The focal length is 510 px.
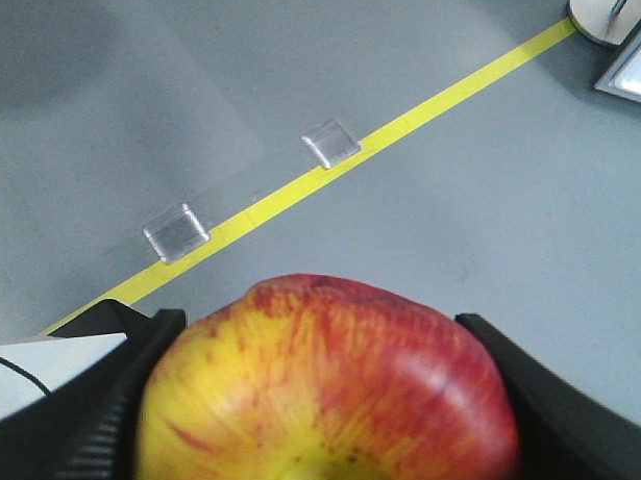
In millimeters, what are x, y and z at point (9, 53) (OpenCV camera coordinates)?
(-829, -500, 1370)

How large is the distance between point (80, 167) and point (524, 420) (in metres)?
1.31

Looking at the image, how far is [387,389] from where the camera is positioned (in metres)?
0.09

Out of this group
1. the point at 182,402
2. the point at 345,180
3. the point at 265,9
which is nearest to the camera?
the point at 182,402

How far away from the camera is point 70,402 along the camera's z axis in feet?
0.27

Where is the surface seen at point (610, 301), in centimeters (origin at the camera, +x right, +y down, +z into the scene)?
(65.0, 13.7, 116.6)

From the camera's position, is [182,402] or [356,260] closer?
[182,402]

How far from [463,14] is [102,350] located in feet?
4.50

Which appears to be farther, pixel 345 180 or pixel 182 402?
pixel 345 180

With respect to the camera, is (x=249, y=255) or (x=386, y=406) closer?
(x=386, y=406)

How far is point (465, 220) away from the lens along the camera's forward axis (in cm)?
122.6

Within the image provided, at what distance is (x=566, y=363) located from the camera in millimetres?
1107

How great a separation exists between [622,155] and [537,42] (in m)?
0.41

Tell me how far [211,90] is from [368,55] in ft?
1.46

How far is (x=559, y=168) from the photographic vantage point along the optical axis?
1295 millimetres

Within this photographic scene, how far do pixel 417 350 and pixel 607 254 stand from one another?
129.4cm

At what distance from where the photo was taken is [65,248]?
1.15 m

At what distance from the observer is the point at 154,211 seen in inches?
47.13

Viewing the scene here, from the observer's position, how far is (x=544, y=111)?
136.4 cm

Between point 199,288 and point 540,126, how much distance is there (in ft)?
3.14

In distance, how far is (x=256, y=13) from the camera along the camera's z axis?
1469 millimetres

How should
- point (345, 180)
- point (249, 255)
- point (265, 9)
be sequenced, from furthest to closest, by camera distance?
point (265, 9), point (345, 180), point (249, 255)

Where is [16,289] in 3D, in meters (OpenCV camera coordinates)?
(-0.647, 0.106, 1.112)
